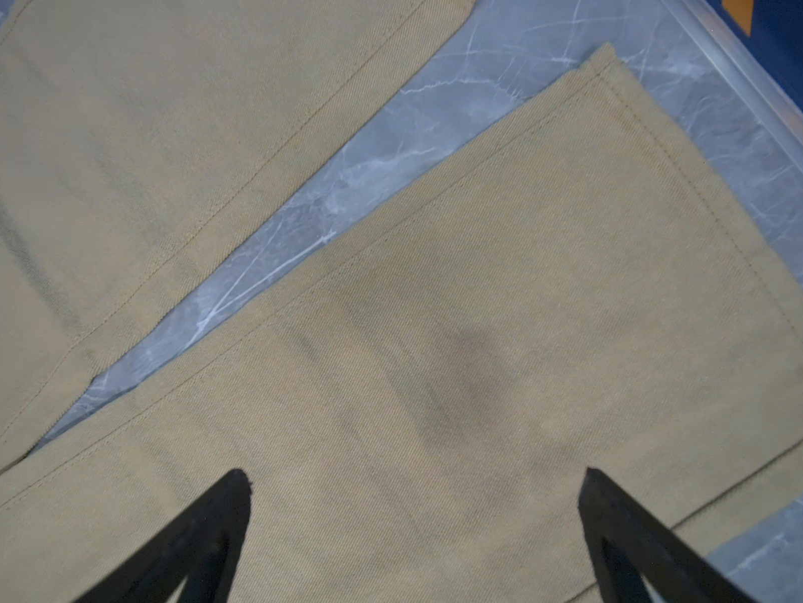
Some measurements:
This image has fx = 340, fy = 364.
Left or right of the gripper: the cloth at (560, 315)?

Right.

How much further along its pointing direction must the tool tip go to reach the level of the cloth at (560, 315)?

About 3.8 inches.

